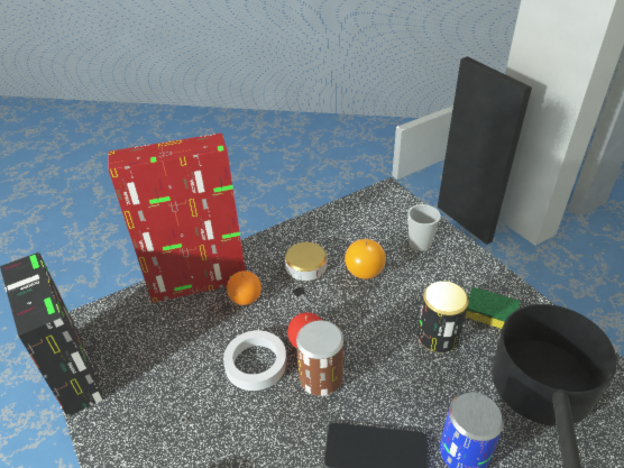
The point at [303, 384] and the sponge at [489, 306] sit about 37.1cm from each other.
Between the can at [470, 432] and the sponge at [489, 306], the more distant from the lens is the sponge.
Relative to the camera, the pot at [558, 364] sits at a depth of 92.8cm.
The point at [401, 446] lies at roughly 82.5cm from the camera.
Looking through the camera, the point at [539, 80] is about 203.0cm away.
